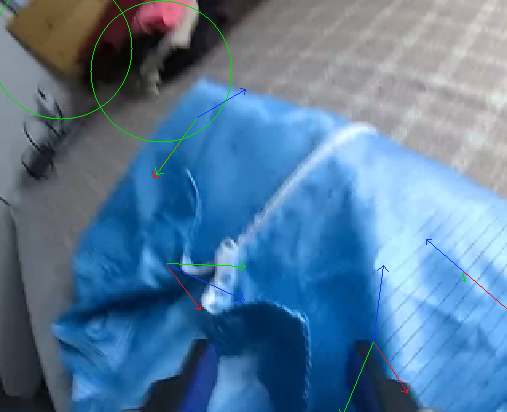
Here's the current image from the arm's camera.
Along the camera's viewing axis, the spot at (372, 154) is 17.8 centimeters out.
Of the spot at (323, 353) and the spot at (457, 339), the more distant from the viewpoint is the spot at (323, 353).
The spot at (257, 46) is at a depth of 44.4 centimeters.
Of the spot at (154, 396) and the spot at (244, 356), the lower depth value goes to the spot at (154, 396).
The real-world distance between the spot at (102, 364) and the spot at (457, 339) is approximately 21.8 centimeters.
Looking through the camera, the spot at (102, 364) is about 22.0 centimeters away.
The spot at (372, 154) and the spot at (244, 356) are 11.7 centimeters apart.
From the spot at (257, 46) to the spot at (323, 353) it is 40.8 centimeters.
